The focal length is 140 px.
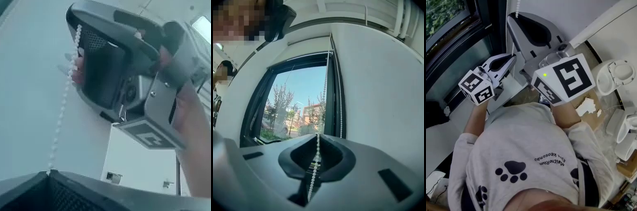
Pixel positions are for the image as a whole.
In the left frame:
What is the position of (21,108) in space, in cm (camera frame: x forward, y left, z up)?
(15.4, 10.1, -0.4)

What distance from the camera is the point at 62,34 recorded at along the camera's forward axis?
220mm

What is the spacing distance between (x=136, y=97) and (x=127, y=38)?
6.0 centimetres

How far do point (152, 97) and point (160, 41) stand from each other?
64 millimetres

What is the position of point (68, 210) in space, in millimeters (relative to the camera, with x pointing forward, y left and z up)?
(81, 18, -69)

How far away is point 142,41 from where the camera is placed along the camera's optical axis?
0.143 meters

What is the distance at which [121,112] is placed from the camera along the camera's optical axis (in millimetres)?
168

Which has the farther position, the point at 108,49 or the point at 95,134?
the point at 95,134

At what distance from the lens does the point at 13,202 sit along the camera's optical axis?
56mm

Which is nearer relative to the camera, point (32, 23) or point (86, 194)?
point (86, 194)

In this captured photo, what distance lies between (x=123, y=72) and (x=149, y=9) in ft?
6.074

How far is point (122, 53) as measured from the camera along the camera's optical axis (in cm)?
15.7

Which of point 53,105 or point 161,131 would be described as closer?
point 161,131

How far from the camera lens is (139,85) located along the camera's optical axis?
13.7cm

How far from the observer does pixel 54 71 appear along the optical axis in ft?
0.628

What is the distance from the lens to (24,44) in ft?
0.591

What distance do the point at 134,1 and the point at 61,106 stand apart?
180.9 cm
